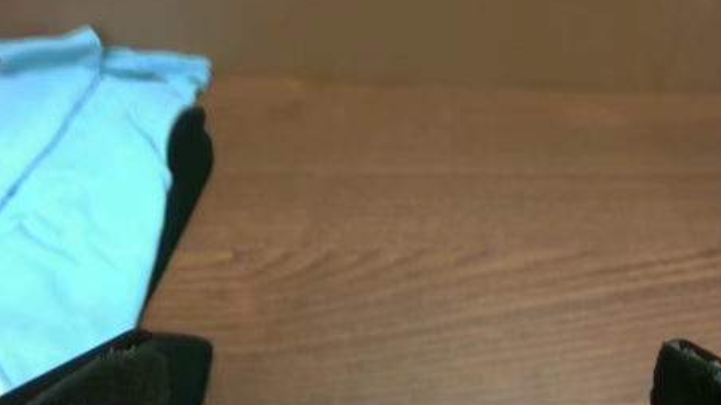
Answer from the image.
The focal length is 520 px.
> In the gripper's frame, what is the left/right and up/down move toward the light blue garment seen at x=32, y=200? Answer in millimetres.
Shift 274mm left and 109mm down.
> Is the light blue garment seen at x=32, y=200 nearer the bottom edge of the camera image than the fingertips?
No.
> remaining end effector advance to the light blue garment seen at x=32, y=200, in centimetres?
The light blue garment seen at x=32, y=200: 25.6cm.
